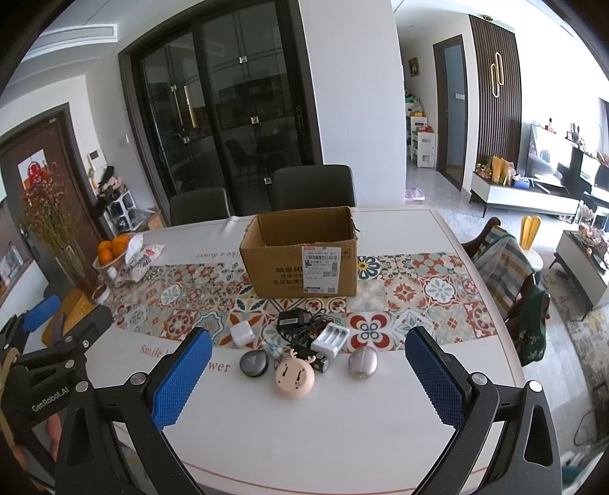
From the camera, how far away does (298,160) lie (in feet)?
5.45

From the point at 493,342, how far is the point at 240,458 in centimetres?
52.4

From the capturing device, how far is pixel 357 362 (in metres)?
0.37

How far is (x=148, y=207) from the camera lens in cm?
187.8

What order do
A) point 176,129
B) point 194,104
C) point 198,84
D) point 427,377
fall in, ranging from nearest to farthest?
point 427,377 → point 198,84 → point 194,104 → point 176,129

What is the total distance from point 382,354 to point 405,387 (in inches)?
3.21

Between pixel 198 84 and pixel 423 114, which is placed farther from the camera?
pixel 423 114

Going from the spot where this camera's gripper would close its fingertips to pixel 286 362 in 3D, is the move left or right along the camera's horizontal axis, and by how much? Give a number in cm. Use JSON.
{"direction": "left", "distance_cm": 3.8}

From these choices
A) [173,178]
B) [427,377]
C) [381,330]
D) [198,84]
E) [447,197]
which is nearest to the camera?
[427,377]

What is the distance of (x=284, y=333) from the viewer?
44.3 cm

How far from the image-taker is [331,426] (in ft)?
1.02

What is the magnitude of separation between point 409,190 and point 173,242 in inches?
79.83

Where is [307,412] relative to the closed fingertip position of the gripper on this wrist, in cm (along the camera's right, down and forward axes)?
(-0.2, 21.4, 20.5)

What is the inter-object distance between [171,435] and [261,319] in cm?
32.8

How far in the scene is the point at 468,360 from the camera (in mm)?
344

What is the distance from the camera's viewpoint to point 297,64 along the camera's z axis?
1.15m

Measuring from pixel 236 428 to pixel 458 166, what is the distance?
4106 millimetres

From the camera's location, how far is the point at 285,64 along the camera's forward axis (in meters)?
1.19

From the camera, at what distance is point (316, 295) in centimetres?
52.5

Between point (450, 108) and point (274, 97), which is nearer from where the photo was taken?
point (274, 97)

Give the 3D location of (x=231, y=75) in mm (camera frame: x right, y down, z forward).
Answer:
(-556, -1366, 1241)

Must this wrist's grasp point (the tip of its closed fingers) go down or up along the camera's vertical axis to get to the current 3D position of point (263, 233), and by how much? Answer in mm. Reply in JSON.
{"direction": "up", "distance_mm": 112}

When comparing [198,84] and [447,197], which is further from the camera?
[447,197]

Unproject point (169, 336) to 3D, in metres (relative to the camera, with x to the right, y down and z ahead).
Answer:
(-0.343, 0.184, 0.489)

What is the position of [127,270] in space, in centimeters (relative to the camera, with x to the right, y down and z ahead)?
(-64.8, 3.1, 66.1)

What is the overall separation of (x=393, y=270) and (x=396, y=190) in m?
1.27

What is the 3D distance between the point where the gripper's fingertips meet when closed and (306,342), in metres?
0.32
